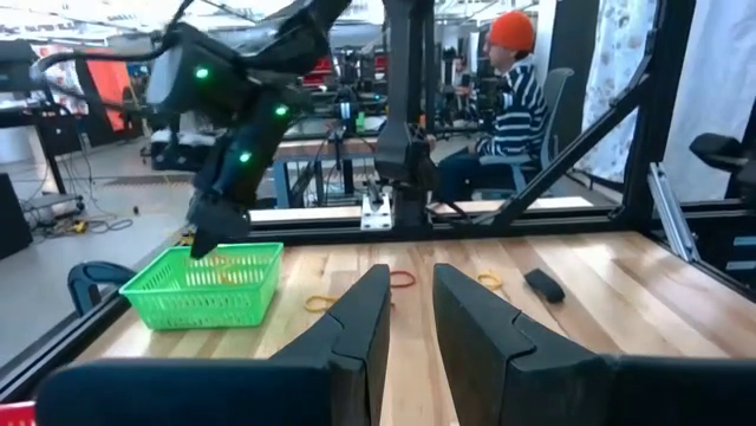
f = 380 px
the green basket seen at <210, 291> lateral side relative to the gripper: left
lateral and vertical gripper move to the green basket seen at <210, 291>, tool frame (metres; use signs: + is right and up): (-0.188, -0.155)
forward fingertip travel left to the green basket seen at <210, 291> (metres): 0.251
